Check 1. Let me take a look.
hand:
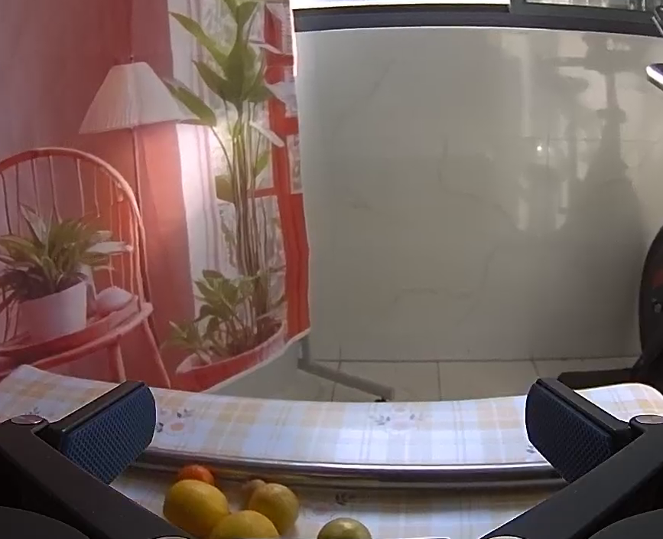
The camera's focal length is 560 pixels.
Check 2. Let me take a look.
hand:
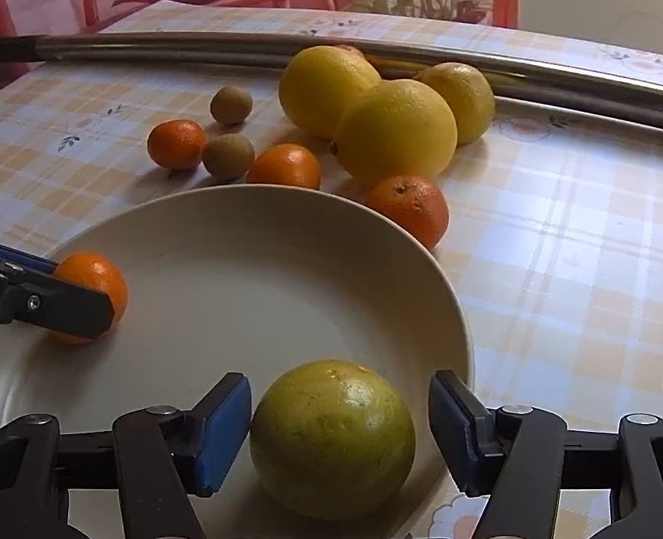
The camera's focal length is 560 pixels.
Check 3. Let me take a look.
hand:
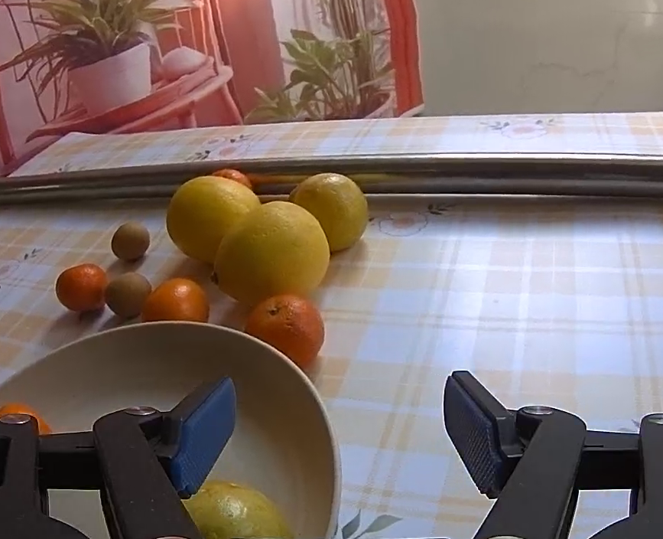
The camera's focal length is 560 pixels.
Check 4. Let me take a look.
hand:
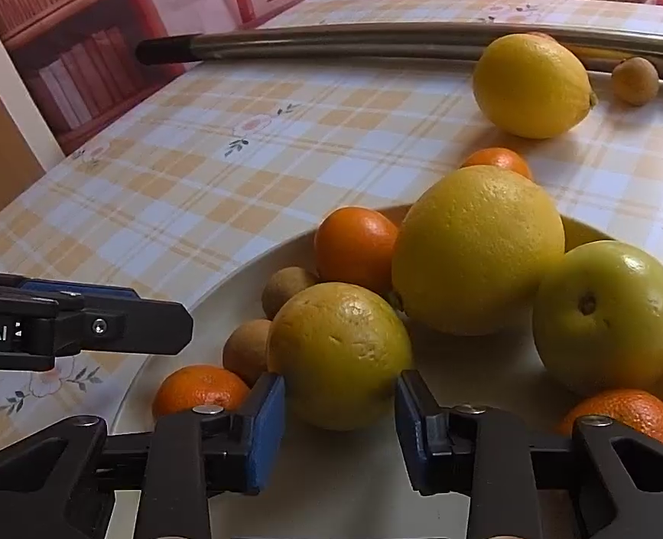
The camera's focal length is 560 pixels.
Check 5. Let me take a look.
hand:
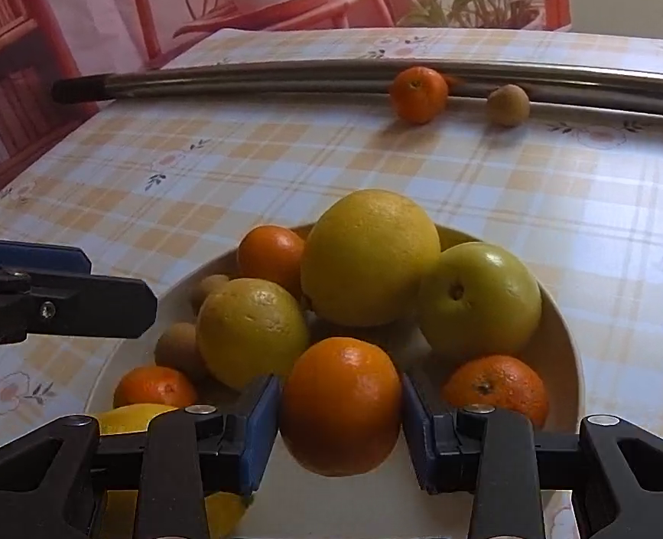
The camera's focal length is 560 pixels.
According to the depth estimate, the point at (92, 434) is 8.6cm from the camera.
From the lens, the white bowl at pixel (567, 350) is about 18.8cm away.
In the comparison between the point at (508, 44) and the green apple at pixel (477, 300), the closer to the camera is the green apple at pixel (477, 300).
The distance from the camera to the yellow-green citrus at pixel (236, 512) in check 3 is 16.4cm.
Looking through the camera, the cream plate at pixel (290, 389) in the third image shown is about 23.2cm away.
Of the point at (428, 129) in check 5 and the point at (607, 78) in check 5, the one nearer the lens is the point at (607, 78) in check 5.
